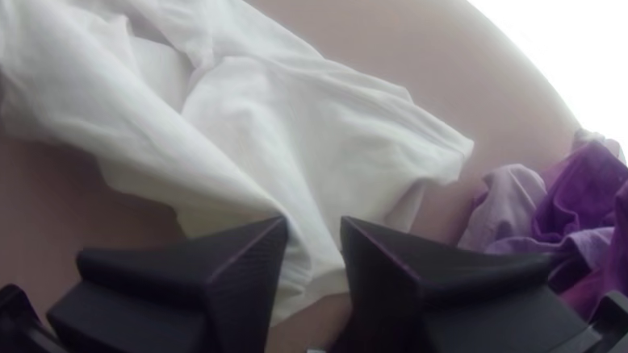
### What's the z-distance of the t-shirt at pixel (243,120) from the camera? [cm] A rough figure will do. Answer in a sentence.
The t-shirt at pixel (243,120) appears at a camera distance of 19 cm.

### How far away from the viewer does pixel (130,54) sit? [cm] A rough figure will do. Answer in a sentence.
Seen from the camera, pixel (130,54) lies at a depth of 18 cm.

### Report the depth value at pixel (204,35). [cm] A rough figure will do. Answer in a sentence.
Looking through the camera, pixel (204,35) is about 20 cm away.

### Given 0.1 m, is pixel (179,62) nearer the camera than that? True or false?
false

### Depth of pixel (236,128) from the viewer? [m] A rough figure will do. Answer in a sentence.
The distance from the camera to pixel (236,128) is 0.19 m.

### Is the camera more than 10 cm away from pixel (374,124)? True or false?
true

